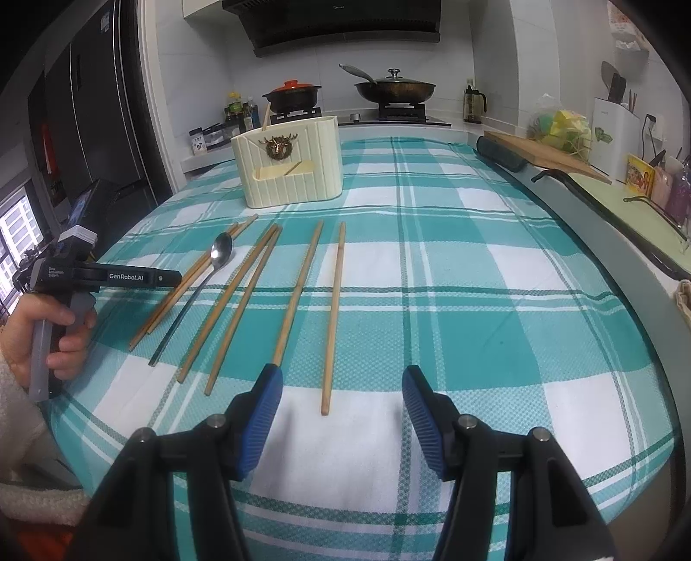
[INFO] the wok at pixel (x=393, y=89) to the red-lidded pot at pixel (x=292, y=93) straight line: 0.389 m
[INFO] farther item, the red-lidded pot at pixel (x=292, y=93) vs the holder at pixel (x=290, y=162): The red-lidded pot
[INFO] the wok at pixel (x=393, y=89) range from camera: 0.709 m
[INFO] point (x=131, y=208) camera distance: 0.871 m
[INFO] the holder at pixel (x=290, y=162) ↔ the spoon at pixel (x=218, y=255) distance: 0.176 m
